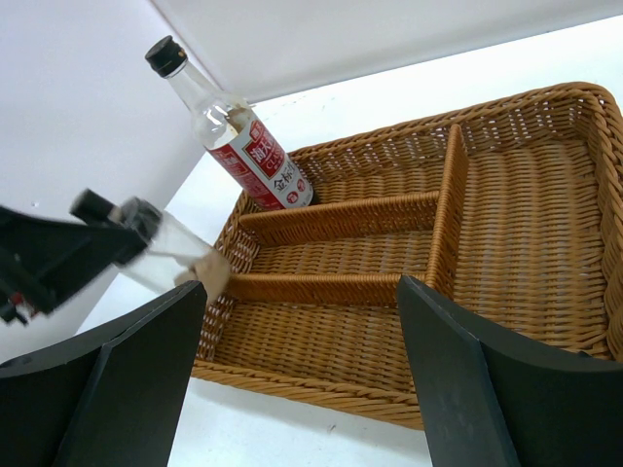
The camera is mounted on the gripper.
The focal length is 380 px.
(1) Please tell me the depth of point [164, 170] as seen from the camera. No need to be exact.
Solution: I'd say 33 inches.
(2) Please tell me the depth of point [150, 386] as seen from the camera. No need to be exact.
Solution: I'd say 4 inches.
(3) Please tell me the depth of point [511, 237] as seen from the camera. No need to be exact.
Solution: I'd say 13 inches.
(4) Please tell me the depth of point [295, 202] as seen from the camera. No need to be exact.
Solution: I'd say 18 inches.
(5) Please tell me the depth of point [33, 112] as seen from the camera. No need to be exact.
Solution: I'd say 25 inches.
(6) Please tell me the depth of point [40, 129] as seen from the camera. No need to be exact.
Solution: I'd say 26 inches.
